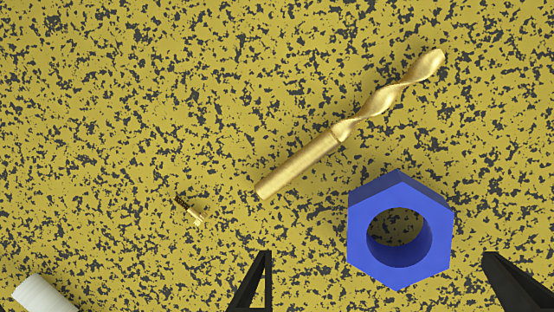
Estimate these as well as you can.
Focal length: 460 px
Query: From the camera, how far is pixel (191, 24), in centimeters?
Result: Approximately 18.8 cm.
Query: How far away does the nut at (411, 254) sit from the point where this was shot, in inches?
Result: Somewhere near 7.2 in.
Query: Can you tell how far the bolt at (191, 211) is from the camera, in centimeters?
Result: It's about 20.0 cm away.
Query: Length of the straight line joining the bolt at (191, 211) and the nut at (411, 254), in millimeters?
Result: 94 mm
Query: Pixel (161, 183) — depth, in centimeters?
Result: I'd say 20.5 cm.
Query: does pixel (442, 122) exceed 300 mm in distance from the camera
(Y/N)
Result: N
